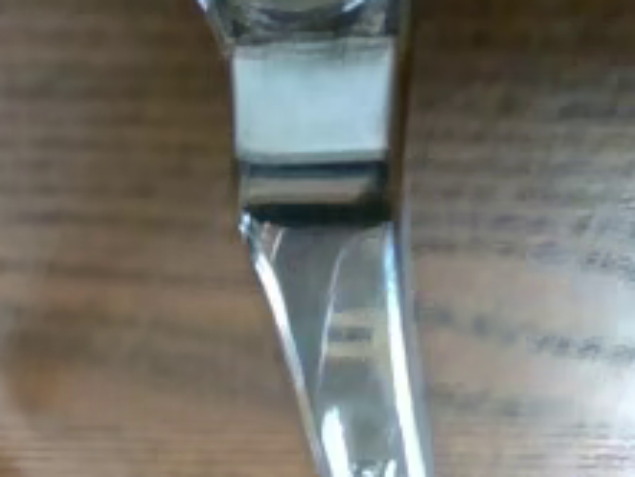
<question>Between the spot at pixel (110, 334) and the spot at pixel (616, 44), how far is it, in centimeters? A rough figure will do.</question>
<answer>About 6 centimeters, straight-line.</answer>
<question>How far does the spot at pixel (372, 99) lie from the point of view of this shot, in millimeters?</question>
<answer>About 69 millimeters from the camera.</answer>
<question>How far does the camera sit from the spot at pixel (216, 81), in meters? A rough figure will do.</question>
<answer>Close to 0.08 meters.</answer>
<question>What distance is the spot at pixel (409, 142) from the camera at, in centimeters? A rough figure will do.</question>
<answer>It's about 8 centimeters away.</answer>
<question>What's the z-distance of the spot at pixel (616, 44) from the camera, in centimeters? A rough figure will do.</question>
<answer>The depth is 7 centimeters.</answer>
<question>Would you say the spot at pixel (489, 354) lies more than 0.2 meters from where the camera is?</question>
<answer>No</answer>
